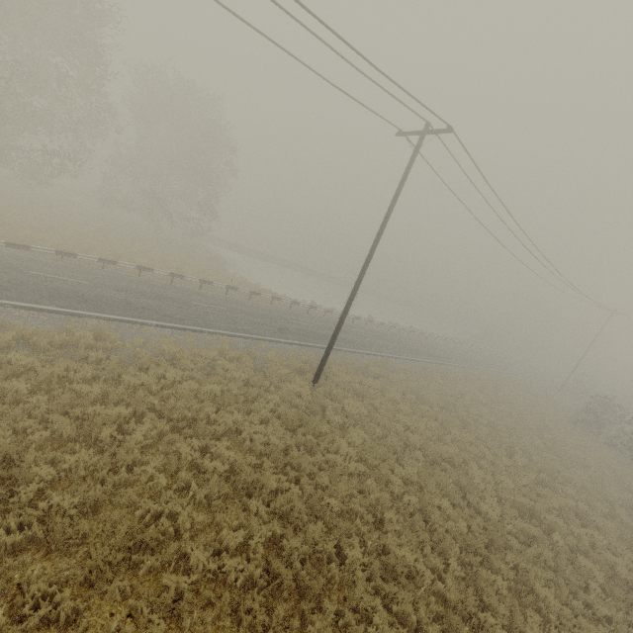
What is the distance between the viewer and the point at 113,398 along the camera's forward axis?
30.2ft

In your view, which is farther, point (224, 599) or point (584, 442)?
point (584, 442)

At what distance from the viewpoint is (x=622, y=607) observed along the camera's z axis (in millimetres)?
9141

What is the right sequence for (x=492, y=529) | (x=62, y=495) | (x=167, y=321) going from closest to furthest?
(x=62, y=495) → (x=492, y=529) → (x=167, y=321)

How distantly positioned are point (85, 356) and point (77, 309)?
376 centimetres

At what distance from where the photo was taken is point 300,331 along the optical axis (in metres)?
22.2

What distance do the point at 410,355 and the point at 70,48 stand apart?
32472 mm

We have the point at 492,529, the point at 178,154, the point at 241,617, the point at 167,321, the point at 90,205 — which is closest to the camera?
the point at 241,617

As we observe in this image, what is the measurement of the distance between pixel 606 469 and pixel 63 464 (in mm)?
26873

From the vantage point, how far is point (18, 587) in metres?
4.91

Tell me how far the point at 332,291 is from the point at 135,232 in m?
34.3

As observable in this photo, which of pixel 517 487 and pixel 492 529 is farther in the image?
pixel 517 487

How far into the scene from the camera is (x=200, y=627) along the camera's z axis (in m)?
5.30

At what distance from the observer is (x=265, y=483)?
8.05 m

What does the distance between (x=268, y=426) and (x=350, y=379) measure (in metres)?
7.74

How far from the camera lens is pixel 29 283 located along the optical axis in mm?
13500

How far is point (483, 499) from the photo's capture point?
1178cm

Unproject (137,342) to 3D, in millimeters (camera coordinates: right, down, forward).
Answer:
(-7046, 1035, 12492)

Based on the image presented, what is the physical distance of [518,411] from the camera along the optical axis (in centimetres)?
2469

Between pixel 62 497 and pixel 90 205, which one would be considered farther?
pixel 90 205

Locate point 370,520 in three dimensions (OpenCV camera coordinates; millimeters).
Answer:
(1444, 5470, 8477)
